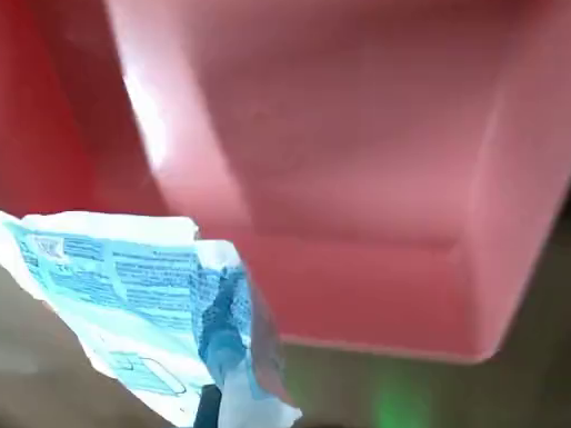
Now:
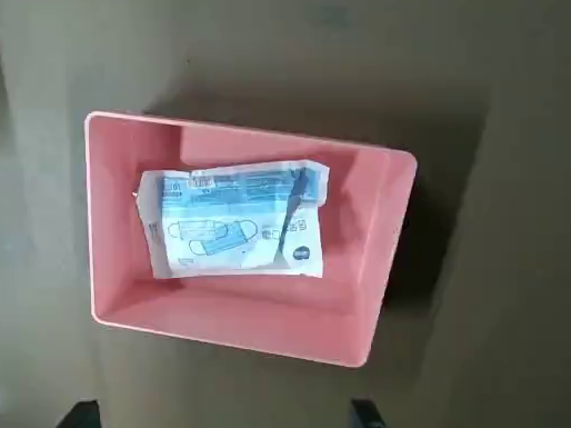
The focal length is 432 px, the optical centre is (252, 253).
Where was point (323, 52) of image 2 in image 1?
out of view
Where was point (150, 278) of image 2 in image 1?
hidden
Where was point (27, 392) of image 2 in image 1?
[56, 354]
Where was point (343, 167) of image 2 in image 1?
out of view
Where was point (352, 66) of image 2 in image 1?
out of view
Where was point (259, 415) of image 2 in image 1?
[328, 370]
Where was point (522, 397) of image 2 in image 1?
out of view
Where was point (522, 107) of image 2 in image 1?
out of view
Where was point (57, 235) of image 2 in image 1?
out of view
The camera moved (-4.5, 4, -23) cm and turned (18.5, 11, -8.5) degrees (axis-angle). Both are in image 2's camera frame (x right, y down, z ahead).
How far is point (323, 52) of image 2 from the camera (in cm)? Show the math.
Match in image 1: out of view, so can't triangulate
Depth ≈ 46.5 cm
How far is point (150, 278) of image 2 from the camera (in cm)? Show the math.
Match in image 1: hidden, so can't triangulate
Depth ≈ 59.4 cm
